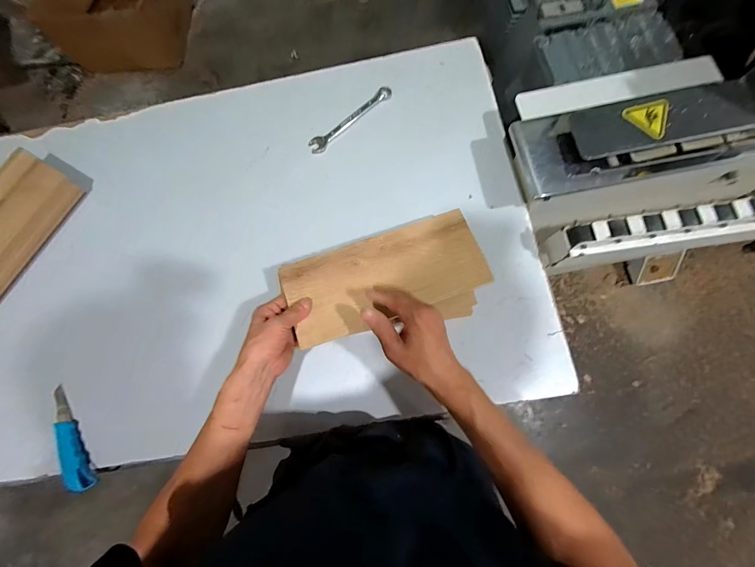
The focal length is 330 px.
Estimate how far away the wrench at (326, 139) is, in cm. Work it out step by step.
Edge pixels: (310, 151), (391, 89)
Real size parallel to the image plane: about 19.7 cm
Size in pixels = sqrt((391 - 310)^2 + (151 - 89)^2) = 102 px
Depth = focal length * real size / size in pixels = 330 * 19.7 / 102 = 63.7 cm
